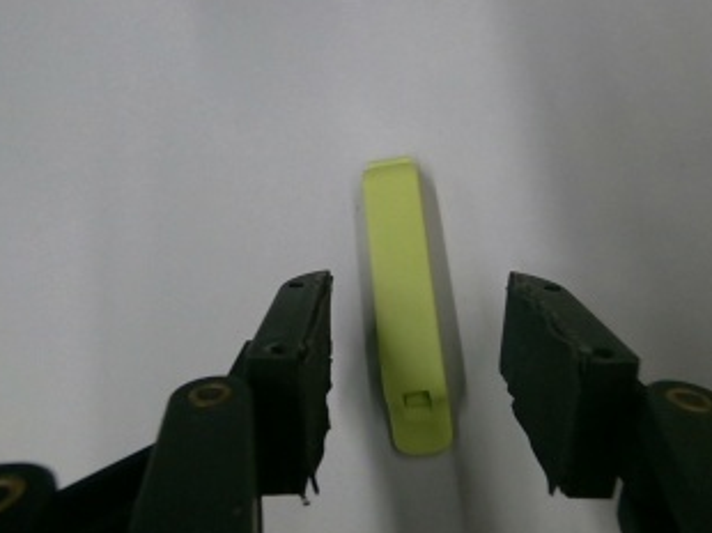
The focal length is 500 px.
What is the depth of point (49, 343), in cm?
13.2
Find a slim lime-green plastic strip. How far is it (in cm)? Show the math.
Position in the image: (405, 309)
Edges: (385, 159), (424, 455)
Apparent span = √((424 − 385)² + (455 − 159)²) = 299 px
True span ≈ 6.9 cm
Depth = focal length × true span / apparent span = 500 × 6.9 / 299 = 11.5 cm
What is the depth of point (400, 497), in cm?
11.1
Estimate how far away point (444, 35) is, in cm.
13.4
